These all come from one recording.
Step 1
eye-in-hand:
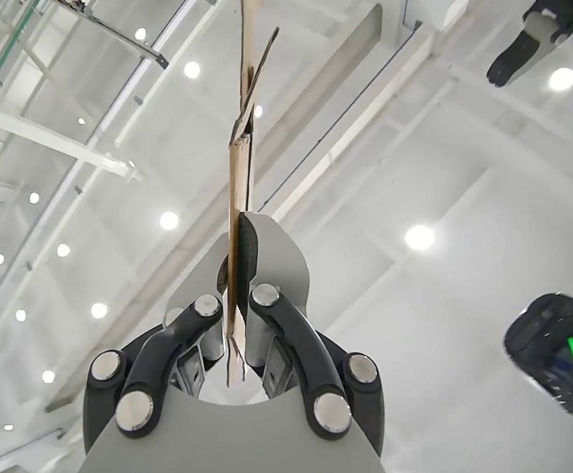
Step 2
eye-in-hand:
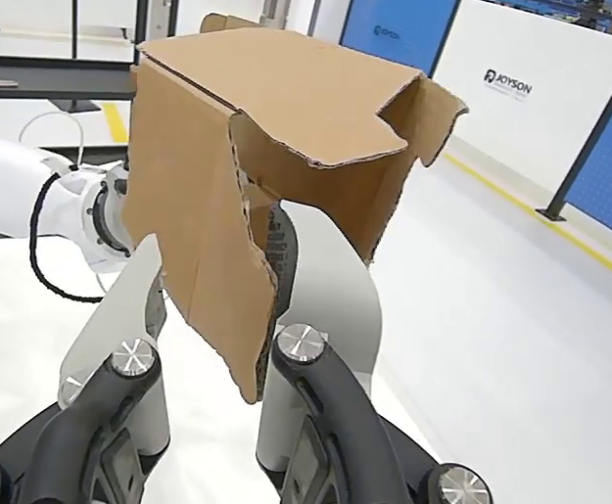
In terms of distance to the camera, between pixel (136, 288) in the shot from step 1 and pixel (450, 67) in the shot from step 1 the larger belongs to pixel (136, 288) in the shot from step 1.
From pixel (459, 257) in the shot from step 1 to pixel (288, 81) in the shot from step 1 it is two hundred ninety-six centimetres.
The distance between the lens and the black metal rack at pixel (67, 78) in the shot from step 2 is one hundred twenty-nine centimetres.
